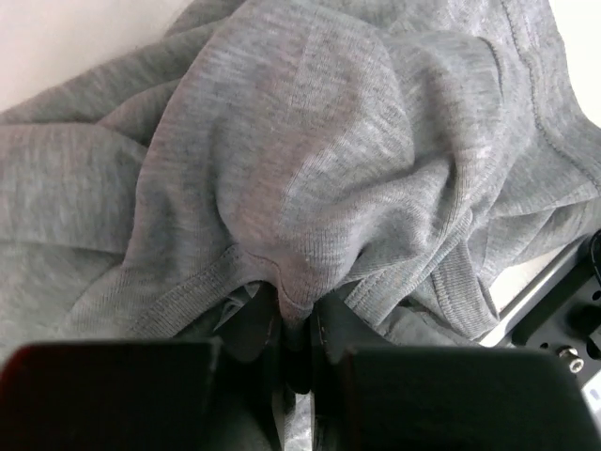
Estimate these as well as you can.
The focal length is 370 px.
Between the spot at pixel (523, 199) and the spot at pixel (278, 427), the nearer to the camera turns out to be the spot at pixel (278, 427).
Out of the spot at pixel (95, 122) and the spot at pixel (259, 326), the one further from the camera is the spot at pixel (95, 122).
Looking at the spot at pixel (509, 199) and the spot at pixel (101, 34), the camera sits closer to the spot at pixel (101, 34).
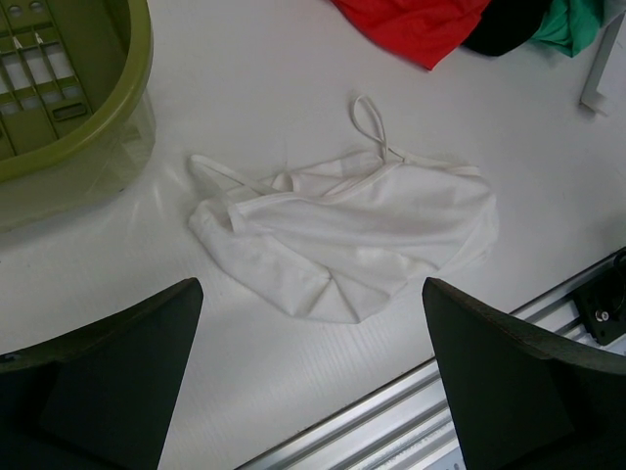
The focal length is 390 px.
Between the spot at pixel (513, 419) and the spot at pixel (279, 437), the nearer to the camera turns out to be the spot at pixel (513, 419).
Out of the spot at pixel (130, 299) and the spot at pixel (33, 450), the one further from the camera is the spot at pixel (130, 299).
